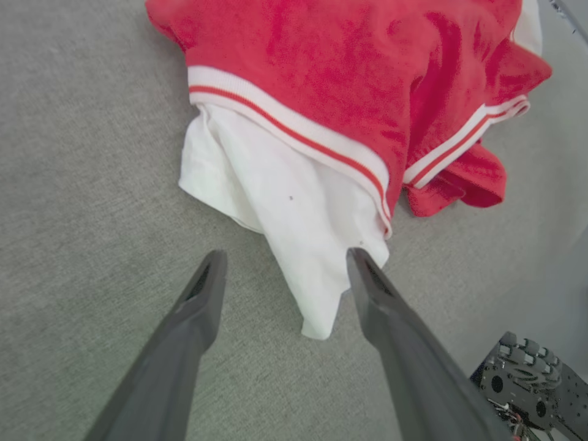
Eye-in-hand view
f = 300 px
For the spot at x=463, y=359 versus the spot at x=14, y=20, the deeper object is the spot at x=463, y=359.
For the spot at x=424, y=352 versus the garment at x=328, y=74, the deeper object is the garment at x=328, y=74.
Relative to the camera, the spot at x=382, y=195 sits at a depth of 16 centimeters.
The camera depth at the spot at x=204, y=417 is 14 centimeters.
